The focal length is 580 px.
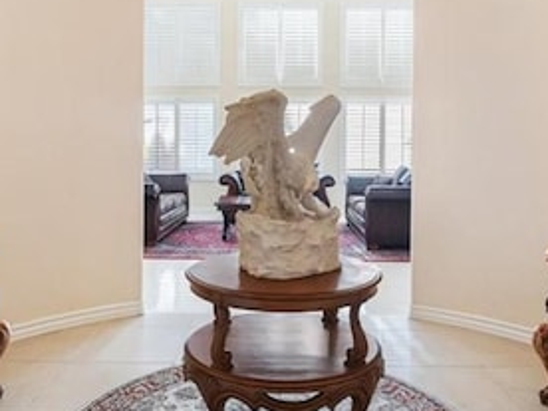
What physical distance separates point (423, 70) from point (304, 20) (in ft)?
16.6

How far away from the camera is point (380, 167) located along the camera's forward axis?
27.9 feet

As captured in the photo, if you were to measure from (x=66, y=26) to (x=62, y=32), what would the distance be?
0.04 m

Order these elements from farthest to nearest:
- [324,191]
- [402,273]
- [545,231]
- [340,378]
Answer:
1. [324,191]
2. [402,273]
3. [545,231]
4. [340,378]

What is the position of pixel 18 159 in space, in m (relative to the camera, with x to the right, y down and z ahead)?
(-1.45, -0.27, 3.26)

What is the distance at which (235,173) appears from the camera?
25.1 ft

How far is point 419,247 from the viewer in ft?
12.5

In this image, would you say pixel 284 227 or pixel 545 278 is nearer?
pixel 284 227

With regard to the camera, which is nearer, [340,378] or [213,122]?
[340,378]

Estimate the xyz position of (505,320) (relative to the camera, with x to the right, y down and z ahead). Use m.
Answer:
(1.37, 0.67, 3.48)

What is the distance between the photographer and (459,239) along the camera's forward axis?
3.64 metres

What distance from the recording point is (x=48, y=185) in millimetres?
3407

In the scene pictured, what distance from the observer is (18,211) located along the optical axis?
330 cm

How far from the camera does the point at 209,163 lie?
8.52m

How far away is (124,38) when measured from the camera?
3.57 metres

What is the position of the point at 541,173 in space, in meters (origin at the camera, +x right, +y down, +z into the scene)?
(1.49, -0.19, 3.24)

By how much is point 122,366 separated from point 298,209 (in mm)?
1408

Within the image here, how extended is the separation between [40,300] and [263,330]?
166 centimetres

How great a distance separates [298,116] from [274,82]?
2.05 ft

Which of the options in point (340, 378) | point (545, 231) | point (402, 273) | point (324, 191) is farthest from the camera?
point (324, 191)

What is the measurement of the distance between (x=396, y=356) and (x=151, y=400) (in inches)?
52.4

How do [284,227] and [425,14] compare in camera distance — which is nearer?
[284,227]

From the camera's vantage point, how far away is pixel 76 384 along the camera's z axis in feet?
9.25
